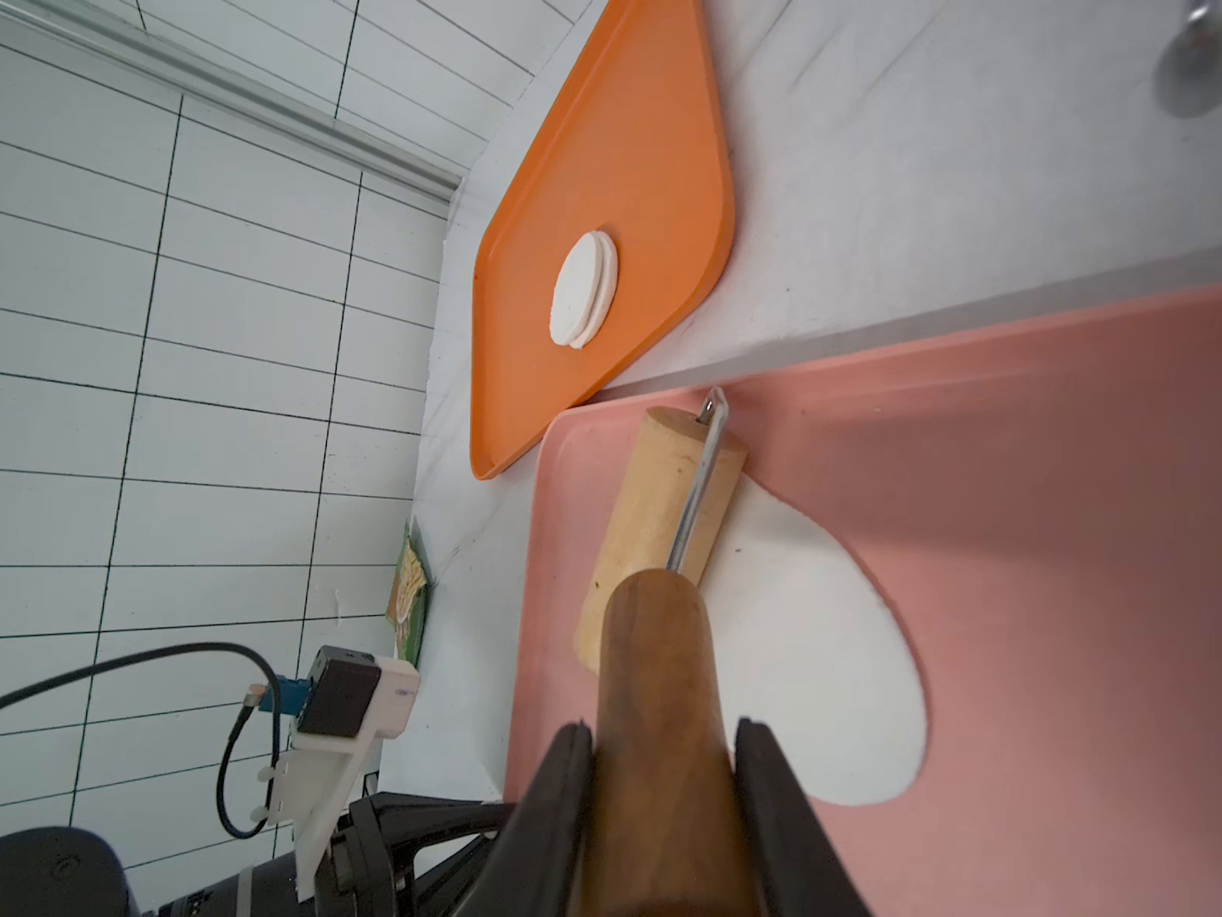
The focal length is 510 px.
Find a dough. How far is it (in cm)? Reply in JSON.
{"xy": [813, 657], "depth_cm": 15.9}
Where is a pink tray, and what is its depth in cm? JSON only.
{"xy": [1118, 494], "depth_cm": 10.7}
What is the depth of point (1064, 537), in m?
0.113
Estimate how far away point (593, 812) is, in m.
0.069
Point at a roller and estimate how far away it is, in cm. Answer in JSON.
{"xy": [665, 845], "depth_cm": 6.1}
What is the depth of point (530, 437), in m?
0.332
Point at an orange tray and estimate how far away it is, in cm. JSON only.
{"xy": [624, 166], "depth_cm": 28.7}
